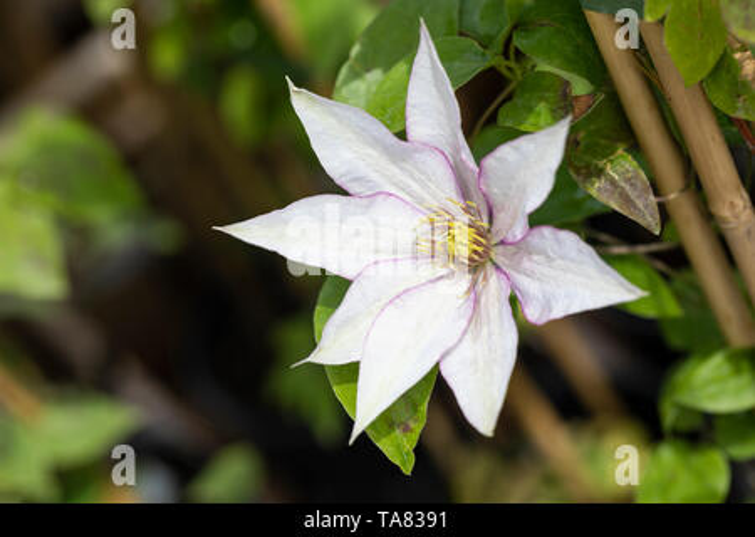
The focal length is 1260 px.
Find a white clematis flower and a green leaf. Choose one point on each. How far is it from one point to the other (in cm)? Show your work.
White clematis flower: pixel (433, 245), depth ≈ 43.9 cm
Green leaf: pixel (398, 415), depth ≈ 42.4 cm
Gap in the image plane ≈ 5.9 cm
Depth gap = 43.9 - 42.4 = 1.5 cm
Total distance = √(gap in the image plane² + depth gap²) = √(5.9² + 1.5²) = 6.1 cm
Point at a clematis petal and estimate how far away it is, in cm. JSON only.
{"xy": [336, 232], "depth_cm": 42.5}
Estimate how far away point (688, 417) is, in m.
0.547
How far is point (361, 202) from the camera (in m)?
0.427
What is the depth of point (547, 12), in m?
0.428
